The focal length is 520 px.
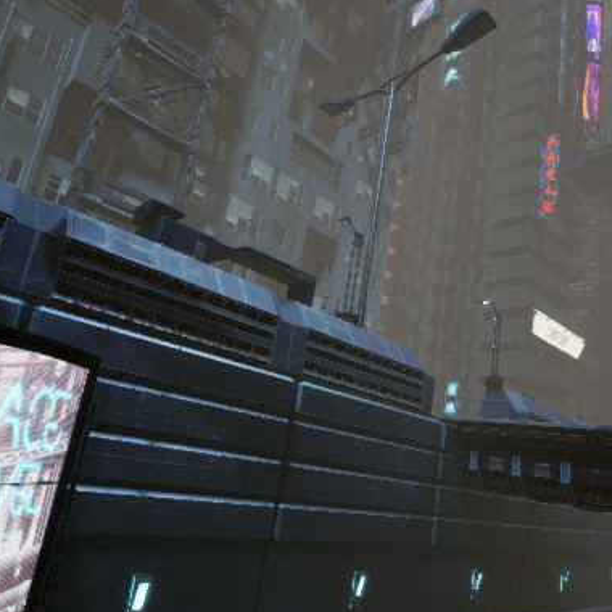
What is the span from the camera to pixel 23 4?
74.7 ft

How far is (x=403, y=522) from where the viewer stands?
14.1 meters

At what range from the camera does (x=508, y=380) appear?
44.6 meters

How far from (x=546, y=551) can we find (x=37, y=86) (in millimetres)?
28641

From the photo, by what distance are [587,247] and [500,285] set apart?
26.7 m

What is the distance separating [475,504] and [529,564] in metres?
4.72

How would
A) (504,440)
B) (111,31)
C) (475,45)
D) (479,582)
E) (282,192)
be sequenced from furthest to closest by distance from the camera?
(475,45) > (282,192) > (111,31) > (479,582) > (504,440)

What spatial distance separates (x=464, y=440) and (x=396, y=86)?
46.1 feet

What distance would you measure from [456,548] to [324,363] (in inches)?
313

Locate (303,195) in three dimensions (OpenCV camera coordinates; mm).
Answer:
(-149, -6876, 32683)

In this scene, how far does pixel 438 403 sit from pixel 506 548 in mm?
31289

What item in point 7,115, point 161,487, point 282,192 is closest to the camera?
point 161,487

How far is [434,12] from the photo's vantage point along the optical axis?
34.8 meters

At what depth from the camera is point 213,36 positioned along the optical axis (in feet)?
88.3

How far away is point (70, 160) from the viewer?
2480 cm

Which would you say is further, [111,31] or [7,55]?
[111,31]

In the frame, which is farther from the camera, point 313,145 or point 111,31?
point 313,145

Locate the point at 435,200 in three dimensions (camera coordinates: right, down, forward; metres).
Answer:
(14.08, -11.34, 56.46)

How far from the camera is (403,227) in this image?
55714 mm

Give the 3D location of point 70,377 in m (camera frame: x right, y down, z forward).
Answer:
(-4.07, 1.25, 8.83)

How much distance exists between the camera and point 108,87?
2202 cm

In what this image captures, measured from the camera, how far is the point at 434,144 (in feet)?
186

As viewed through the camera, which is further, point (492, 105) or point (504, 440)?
point (492, 105)
